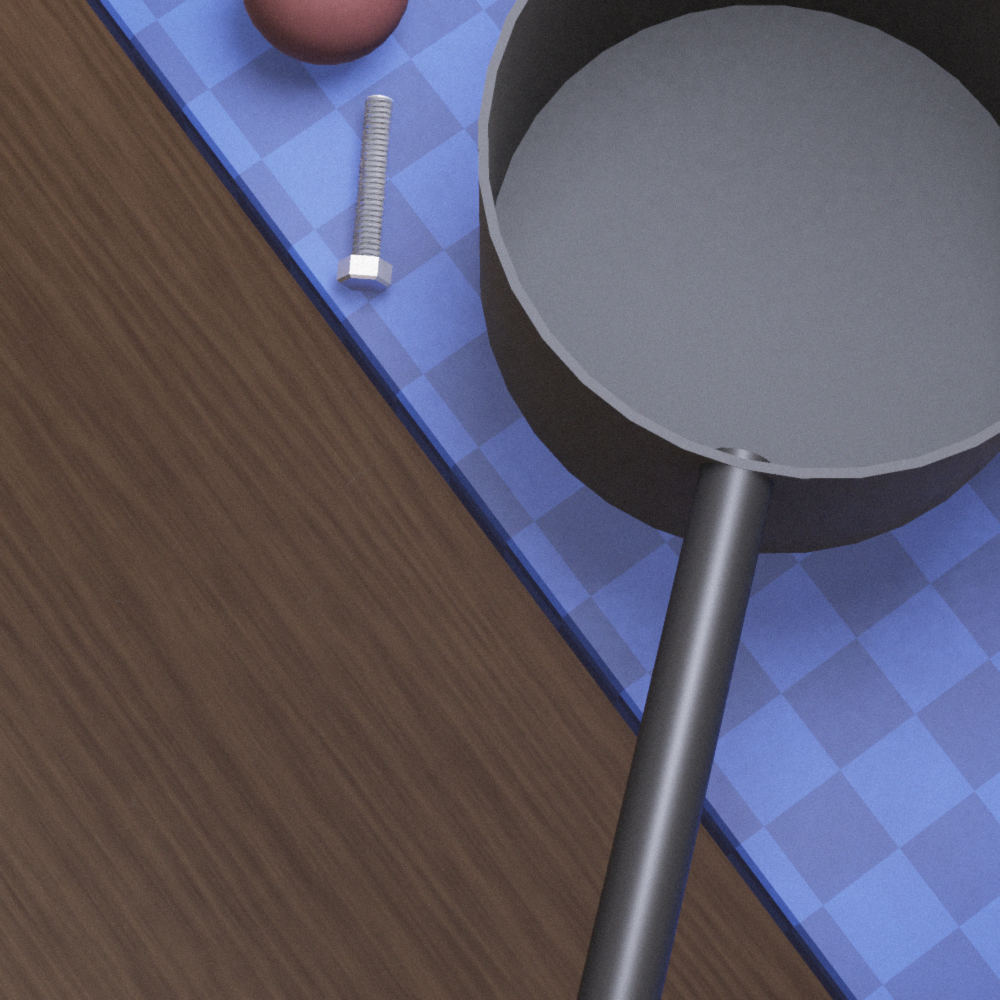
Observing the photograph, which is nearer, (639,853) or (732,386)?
(639,853)

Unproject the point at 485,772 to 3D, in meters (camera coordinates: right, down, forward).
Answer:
(-0.009, 0.162, 1.650)

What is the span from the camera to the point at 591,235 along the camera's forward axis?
927 millimetres

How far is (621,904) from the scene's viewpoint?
0.74 metres

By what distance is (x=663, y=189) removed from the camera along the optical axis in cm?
93.2

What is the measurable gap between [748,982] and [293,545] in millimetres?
375

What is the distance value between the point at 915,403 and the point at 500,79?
18.5 cm

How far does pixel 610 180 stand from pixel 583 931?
2.579 feet

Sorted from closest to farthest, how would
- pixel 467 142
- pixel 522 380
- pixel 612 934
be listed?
pixel 612 934
pixel 522 380
pixel 467 142

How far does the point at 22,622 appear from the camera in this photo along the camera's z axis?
5.456 feet

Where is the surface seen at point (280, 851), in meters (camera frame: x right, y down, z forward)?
(-0.129, 0.207, 1.636)

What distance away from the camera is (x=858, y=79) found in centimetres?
94.3

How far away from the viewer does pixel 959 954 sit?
2.885 ft

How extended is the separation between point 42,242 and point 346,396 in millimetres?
213

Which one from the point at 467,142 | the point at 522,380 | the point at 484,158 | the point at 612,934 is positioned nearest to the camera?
the point at 612,934

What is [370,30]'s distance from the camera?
0.91 m

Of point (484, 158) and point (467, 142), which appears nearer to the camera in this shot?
point (484, 158)

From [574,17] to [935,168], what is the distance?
0.451 ft

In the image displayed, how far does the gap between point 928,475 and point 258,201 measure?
0.830ft

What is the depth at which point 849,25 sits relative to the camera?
3.107ft

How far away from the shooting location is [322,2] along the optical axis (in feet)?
2.93

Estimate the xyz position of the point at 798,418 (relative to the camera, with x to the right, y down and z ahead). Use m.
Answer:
(0.098, -0.027, 0.914)

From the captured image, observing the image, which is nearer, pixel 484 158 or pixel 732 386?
pixel 484 158
